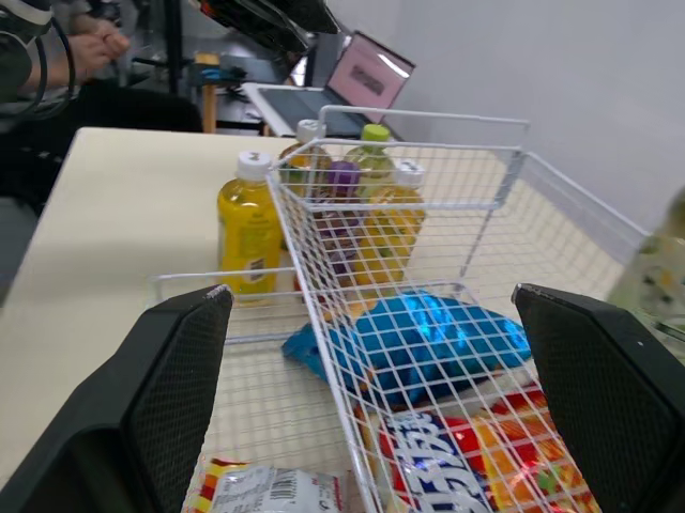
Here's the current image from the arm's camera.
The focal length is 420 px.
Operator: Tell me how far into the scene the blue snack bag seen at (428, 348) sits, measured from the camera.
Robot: 28.0 cm
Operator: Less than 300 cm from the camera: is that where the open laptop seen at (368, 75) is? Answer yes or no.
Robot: Yes
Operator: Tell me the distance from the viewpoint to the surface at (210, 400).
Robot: 8.5 cm
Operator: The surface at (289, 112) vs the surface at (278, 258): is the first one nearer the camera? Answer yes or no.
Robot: No
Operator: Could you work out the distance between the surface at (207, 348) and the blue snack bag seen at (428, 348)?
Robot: 21.8 cm
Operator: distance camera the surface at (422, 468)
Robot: 23.2 cm
